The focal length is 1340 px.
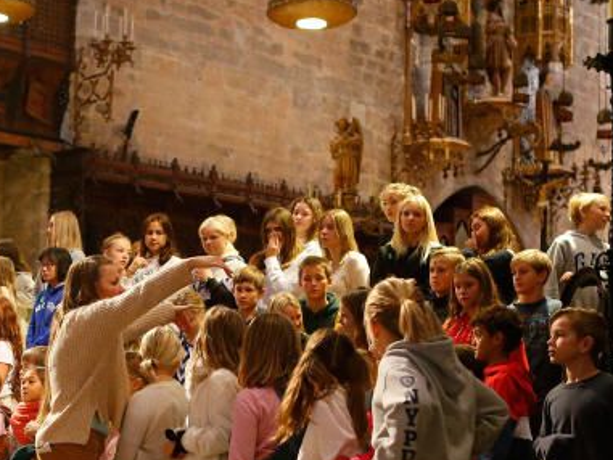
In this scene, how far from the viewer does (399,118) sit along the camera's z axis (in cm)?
2087

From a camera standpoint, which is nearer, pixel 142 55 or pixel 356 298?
pixel 356 298

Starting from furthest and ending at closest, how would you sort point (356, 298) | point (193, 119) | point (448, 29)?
point (193, 119) → point (448, 29) → point (356, 298)

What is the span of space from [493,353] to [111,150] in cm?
1147

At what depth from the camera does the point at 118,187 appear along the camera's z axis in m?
16.0

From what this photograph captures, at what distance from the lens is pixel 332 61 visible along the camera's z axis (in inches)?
786

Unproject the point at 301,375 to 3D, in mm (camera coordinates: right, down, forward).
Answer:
(-16, 496, 4577)

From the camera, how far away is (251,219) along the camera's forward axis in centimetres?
1773

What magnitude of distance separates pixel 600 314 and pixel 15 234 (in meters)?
11.4

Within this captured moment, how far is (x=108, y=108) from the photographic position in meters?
16.2

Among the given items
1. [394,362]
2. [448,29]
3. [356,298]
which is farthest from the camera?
[448,29]

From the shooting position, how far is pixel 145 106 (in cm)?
1700

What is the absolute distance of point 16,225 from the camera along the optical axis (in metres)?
15.9

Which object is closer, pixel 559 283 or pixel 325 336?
pixel 325 336

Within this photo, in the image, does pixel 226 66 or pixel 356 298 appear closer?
pixel 356 298

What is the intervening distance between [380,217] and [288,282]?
10.7 metres

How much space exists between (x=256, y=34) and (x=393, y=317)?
48.8ft

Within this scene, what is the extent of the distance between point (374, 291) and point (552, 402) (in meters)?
1.01

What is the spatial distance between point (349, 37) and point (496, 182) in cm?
380

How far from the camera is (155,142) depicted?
1708 cm

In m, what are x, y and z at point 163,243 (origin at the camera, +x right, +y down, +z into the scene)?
(-0.88, 0.08, 8.20)

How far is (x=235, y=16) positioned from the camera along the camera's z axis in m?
18.5

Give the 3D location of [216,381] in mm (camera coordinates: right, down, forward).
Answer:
(-349, 592, 5202)
